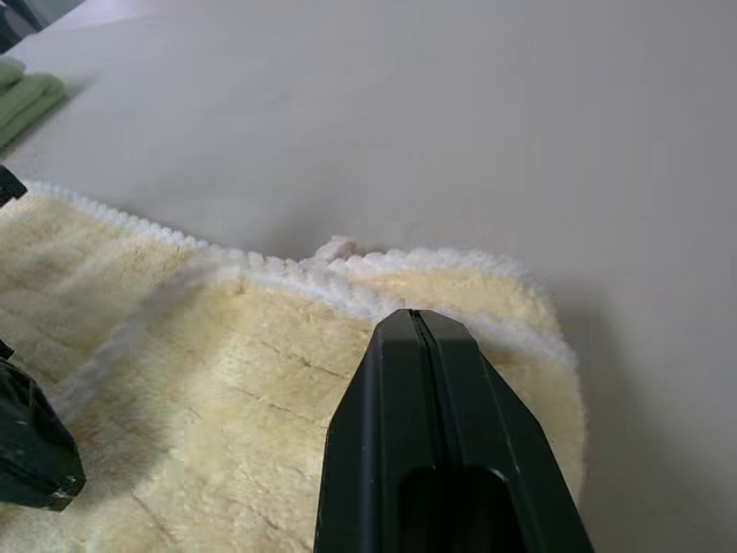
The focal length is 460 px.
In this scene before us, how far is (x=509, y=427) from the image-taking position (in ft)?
0.204

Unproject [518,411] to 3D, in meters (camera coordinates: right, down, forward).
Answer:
(0.022, 0.019, 0.065)

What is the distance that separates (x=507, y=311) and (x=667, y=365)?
0.047 metres

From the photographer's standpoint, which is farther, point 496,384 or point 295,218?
point 295,218

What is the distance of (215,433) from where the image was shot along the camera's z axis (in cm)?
10.5

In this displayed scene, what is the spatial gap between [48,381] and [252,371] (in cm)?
6.7

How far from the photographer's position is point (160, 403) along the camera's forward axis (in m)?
0.116

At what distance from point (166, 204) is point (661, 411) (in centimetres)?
22.4

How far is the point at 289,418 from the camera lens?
100 millimetres

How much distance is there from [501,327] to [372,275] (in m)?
0.036

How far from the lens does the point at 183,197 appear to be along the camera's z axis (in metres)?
0.231

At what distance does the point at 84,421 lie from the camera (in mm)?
118

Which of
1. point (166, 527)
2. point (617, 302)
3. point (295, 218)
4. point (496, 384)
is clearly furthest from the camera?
point (295, 218)

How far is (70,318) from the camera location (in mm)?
152

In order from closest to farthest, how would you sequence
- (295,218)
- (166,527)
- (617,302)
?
(166,527), (617,302), (295,218)

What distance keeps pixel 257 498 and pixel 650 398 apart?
93mm

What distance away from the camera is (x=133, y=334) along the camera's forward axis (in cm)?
13.7

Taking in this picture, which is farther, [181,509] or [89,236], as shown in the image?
[89,236]

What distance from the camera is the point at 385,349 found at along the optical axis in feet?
0.241

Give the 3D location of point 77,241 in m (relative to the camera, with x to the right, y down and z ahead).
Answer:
(-0.133, -0.016, 0.209)

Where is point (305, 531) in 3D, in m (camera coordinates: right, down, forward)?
(-0.011, 0.048, 0.085)

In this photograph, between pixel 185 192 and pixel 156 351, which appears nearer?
pixel 156 351
